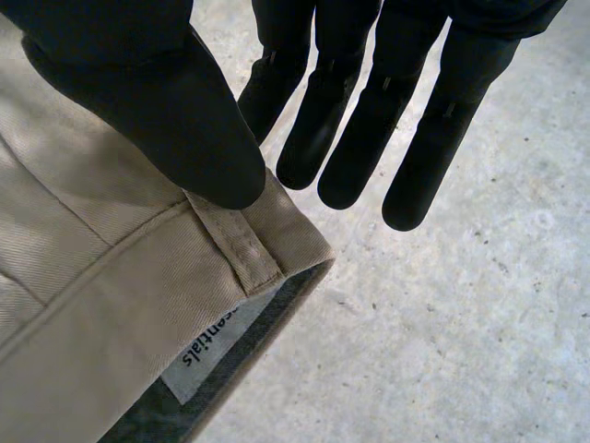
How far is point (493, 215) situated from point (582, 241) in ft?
0.613

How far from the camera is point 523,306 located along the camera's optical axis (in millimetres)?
705

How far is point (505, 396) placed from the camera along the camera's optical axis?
65.9cm

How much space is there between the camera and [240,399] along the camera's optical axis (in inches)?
25.58

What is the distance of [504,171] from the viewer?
0.785m

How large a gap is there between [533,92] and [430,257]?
48.4 cm

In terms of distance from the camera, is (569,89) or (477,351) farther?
(569,89)

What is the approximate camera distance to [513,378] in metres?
0.668

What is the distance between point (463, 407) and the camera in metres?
0.653

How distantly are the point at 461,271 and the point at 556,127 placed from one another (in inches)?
16.53

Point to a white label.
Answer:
(207,346)

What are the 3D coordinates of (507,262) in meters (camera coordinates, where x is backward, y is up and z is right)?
(-0.728, -0.089, 0.436)

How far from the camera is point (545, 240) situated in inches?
29.25

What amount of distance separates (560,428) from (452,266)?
0.332m

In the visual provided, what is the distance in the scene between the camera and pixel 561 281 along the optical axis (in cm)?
72.0

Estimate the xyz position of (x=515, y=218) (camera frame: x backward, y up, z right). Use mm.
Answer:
(-755, 1, 469)
